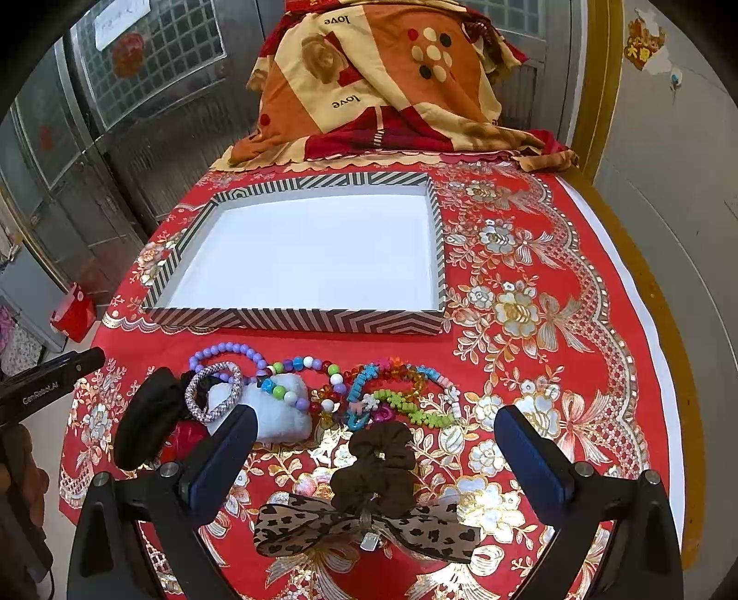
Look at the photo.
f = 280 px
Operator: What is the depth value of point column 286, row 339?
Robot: Roughly 25.3 cm
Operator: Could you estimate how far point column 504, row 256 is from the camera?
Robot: Roughly 28.9 cm
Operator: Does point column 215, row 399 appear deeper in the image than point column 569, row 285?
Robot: No
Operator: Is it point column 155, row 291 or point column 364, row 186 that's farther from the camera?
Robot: Point column 364, row 186
